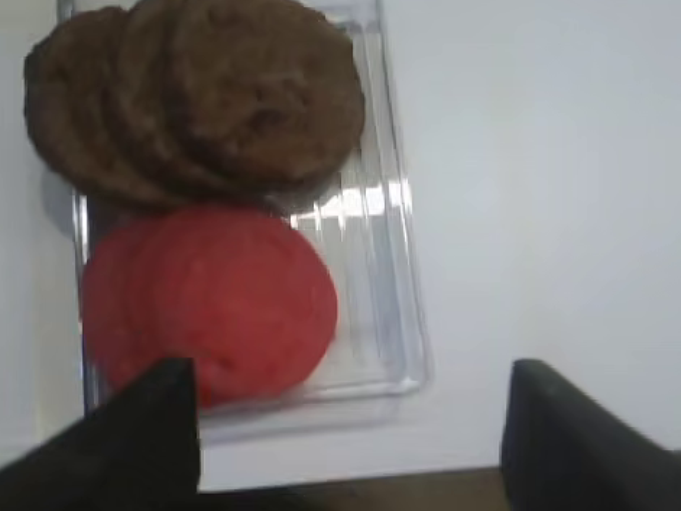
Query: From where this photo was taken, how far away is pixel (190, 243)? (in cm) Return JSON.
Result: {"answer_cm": 29}
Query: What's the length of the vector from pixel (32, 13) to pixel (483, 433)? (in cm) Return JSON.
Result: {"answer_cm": 29}
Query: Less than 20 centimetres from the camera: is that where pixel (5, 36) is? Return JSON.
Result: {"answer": false}
